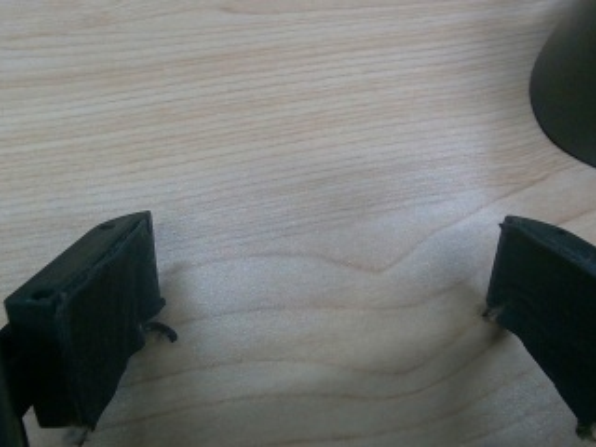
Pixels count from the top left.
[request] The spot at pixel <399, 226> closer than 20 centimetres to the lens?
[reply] Yes.
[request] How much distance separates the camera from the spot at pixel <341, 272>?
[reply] 10.3 centimetres.
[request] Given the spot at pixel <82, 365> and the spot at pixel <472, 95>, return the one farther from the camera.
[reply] The spot at pixel <472, 95>.
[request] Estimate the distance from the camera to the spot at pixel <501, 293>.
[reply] 9.1 centimetres.
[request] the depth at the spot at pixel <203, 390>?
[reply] 8.9 centimetres.
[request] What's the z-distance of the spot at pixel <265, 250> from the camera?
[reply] 10.5 centimetres.
